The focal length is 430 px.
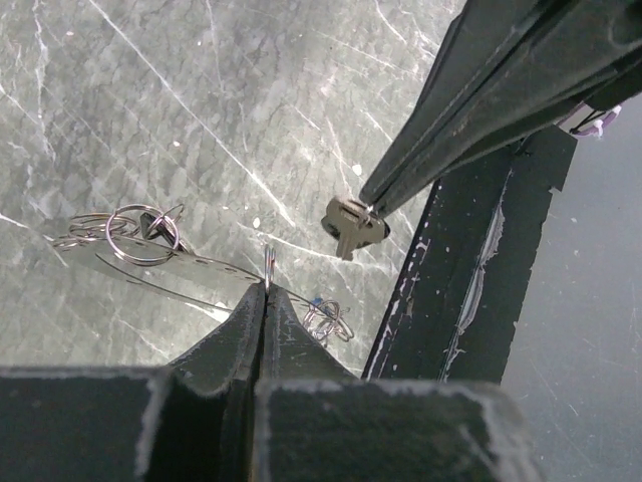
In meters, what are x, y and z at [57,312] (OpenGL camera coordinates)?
(-0.196, -0.054, -0.307)

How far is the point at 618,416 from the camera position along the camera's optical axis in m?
0.421

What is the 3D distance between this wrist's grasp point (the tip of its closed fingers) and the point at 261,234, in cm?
21.8

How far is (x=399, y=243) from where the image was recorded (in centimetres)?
39.6

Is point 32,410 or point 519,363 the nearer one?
point 32,410

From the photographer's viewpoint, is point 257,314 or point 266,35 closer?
point 257,314

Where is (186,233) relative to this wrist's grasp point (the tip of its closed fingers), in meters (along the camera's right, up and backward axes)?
(-0.092, 0.025, -0.196)

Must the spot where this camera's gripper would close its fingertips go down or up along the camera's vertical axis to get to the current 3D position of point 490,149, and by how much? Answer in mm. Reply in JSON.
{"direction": "up", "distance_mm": 50}

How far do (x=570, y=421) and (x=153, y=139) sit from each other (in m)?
0.445

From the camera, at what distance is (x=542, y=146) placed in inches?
18.02

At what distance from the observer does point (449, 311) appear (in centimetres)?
39.4

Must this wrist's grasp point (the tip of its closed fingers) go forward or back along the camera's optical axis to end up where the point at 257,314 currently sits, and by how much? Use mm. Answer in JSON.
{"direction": "back", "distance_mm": 36}

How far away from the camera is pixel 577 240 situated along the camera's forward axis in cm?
44.7

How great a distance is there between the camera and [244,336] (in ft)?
0.315

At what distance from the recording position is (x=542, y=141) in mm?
459

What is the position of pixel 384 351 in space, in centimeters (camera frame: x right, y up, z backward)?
(5.3, -9.4, -37.1)

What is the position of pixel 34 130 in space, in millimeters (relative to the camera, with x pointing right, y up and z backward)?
(-229, 89, -327)

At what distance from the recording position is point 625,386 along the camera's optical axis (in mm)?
430

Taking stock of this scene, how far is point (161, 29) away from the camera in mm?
373

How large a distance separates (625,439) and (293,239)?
1.181 feet

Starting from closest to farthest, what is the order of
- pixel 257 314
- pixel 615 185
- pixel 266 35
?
pixel 257 314
pixel 266 35
pixel 615 185

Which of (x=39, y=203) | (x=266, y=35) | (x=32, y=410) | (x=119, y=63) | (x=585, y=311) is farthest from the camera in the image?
(x=585, y=311)

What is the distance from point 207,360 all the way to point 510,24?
10.3cm

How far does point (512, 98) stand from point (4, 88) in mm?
380

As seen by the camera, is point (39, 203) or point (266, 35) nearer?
point (39, 203)

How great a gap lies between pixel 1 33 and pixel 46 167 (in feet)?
0.400

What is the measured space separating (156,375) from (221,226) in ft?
1.077
